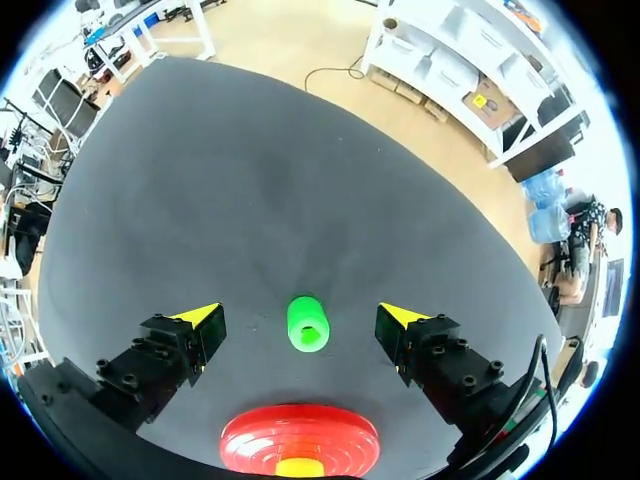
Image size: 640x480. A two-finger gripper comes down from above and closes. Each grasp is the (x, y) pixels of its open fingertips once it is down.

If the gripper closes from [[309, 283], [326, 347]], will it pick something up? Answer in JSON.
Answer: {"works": true}

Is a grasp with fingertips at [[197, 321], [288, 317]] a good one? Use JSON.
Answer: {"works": false, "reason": "finger_hits_object"}

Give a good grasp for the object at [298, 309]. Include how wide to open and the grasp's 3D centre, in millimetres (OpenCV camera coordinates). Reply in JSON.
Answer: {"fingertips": [[274, 321], [340, 314]], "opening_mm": 45, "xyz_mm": [0, 58, 136]}

